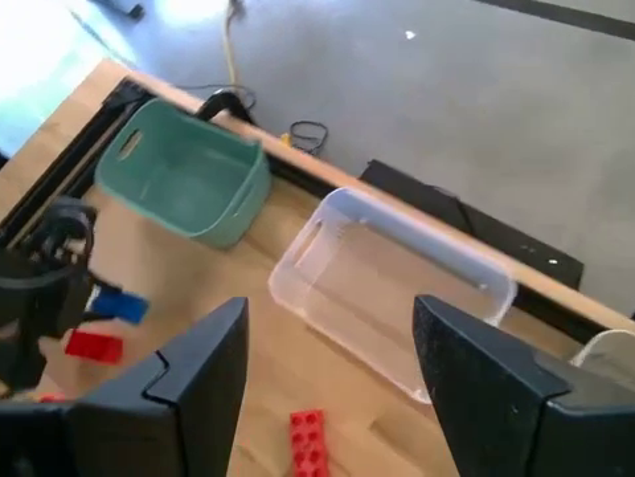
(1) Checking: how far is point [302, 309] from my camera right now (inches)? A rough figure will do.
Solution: ~19 inches
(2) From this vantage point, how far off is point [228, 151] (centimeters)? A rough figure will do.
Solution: ~57 centimeters
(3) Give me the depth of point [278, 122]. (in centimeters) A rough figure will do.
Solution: ~168 centimeters
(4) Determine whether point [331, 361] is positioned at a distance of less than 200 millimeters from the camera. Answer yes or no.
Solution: no
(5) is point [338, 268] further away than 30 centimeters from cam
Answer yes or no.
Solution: yes
